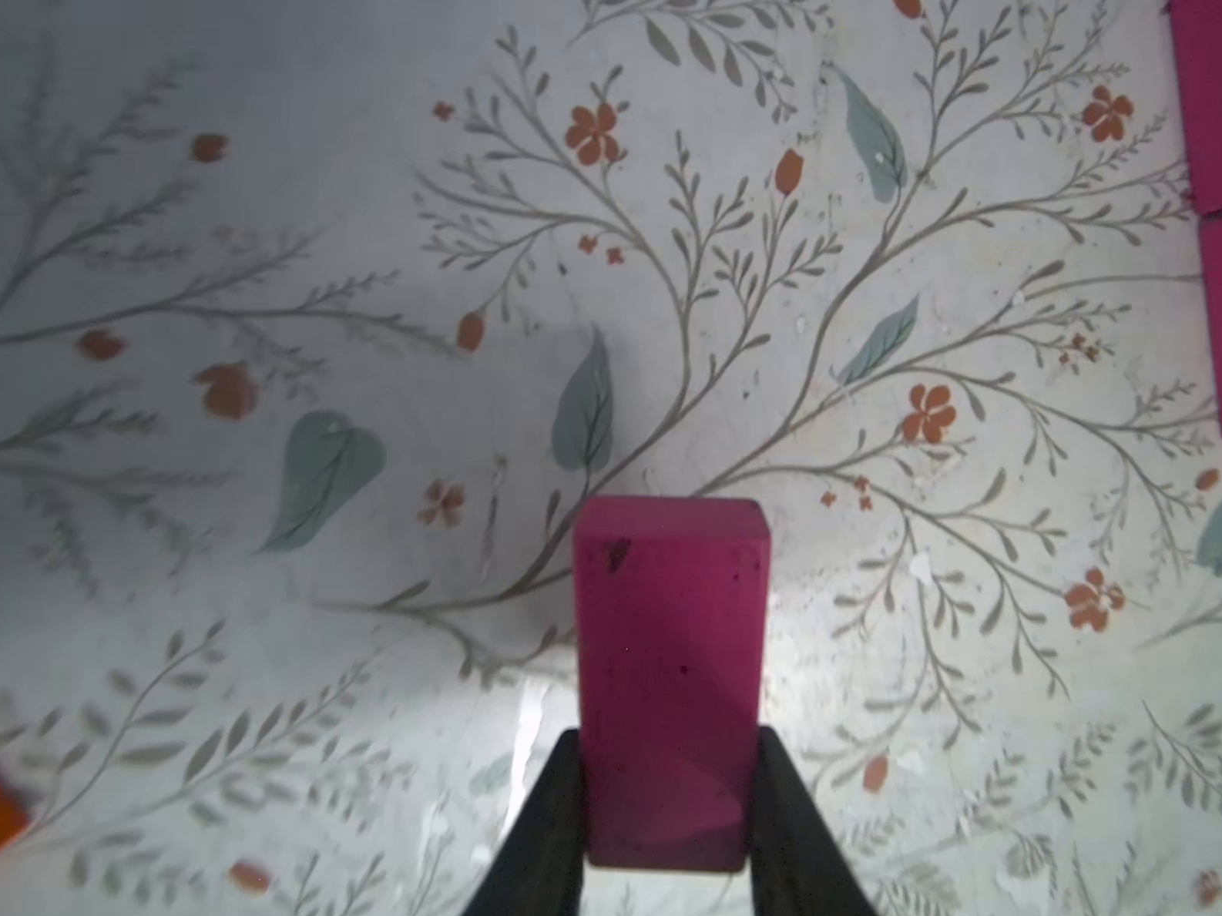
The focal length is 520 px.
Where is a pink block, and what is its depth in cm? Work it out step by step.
Location: (650, 806)
Endpoints: (580, 681), (759, 686)
Apparent span = sqrt((759 - 580)^2 + (686 - 681)^2) = 179 px
Physical span: about 2.6 cm
Depth = focal length * physical span / apparent span = 520 * 2.6 / 179 = 7.6 cm
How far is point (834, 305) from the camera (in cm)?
12.9
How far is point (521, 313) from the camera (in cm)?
11.8
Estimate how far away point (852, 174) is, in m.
0.127
